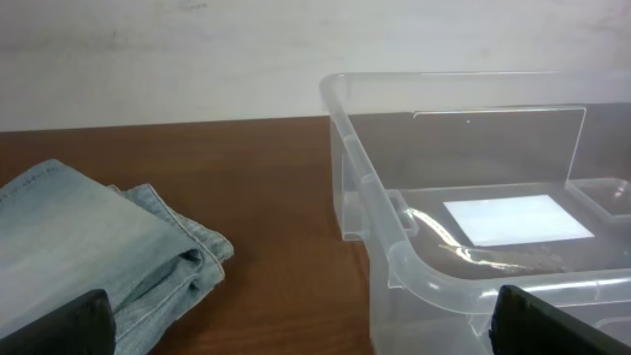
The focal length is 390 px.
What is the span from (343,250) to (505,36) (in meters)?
0.479

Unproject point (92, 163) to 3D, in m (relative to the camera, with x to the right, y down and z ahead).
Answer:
(-0.280, -0.018, 0.482)

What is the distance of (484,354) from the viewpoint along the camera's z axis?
0.173 meters

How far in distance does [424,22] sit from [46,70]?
546 millimetres

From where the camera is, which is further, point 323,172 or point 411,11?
point 411,11

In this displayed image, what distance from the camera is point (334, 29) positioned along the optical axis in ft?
1.866

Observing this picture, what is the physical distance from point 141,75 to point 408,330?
0.510 m

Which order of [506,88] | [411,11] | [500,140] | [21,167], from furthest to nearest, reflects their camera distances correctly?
1. [411,11]
2. [21,167]
3. [500,140]
4. [506,88]

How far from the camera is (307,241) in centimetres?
37.2

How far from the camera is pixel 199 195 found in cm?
43.1

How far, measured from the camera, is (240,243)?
36.5 cm

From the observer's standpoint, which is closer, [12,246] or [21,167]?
[12,246]

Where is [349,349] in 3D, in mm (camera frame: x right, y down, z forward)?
(24, 120, 274)

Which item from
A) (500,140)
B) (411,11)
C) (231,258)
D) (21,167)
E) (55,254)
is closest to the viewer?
(55,254)

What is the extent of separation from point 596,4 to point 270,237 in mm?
644

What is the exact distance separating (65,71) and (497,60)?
25.87 inches

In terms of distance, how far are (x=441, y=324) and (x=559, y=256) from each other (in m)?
0.249

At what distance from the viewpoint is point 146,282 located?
25.9cm

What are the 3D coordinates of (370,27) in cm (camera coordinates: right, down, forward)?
(8.1, -22.3, 57.6)

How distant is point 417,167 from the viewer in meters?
0.429

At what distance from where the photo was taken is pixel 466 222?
399 mm

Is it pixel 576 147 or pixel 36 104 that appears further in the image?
pixel 36 104

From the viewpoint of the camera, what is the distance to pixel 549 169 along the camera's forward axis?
17.90 inches
